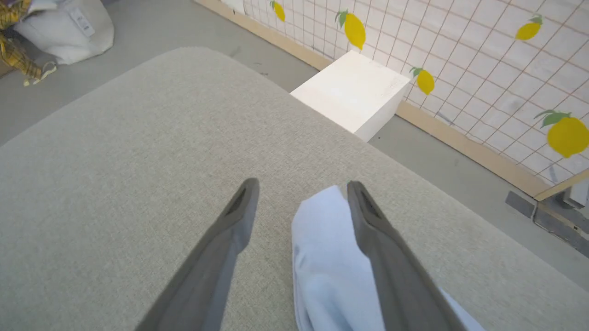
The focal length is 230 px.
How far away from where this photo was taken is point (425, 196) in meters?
0.237

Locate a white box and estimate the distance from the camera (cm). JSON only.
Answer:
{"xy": [354, 87], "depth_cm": 64.7}

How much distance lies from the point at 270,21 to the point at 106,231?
3.180 ft

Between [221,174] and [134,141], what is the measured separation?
12.4cm

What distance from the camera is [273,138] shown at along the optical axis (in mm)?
267

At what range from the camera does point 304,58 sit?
3.016 feet

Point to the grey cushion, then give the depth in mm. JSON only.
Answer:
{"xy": [115, 161], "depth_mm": 249}

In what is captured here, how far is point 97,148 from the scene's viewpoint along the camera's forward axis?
0.860ft

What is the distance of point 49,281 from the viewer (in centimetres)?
18.4

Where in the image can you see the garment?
(326, 257)

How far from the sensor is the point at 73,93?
0.911m

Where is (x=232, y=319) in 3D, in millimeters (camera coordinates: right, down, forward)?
(-47, 116, 166)

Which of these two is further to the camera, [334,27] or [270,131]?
[334,27]

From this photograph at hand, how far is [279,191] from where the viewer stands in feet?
0.741

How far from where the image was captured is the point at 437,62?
57.4cm

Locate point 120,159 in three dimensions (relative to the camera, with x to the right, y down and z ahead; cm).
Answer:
(-19.6, -0.5, 25.0)

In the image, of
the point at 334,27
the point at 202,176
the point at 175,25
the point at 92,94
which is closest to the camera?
the point at 202,176

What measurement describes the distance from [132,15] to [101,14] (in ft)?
0.728

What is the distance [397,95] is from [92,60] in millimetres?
1343

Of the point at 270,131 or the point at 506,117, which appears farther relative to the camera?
the point at 506,117

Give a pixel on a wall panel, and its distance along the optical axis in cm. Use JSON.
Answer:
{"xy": [483, 51], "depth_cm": 48.7}
